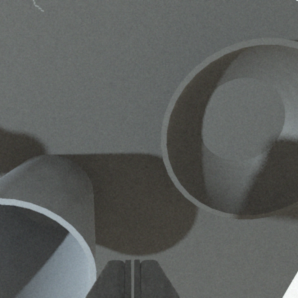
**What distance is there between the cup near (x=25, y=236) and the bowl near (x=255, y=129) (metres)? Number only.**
0.164

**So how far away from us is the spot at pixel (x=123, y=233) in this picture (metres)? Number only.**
0.244

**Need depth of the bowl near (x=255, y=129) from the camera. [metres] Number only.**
0.210

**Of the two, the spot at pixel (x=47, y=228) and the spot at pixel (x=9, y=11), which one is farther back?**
spot at pixel (x=47, y=228)

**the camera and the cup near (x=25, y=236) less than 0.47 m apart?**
yes

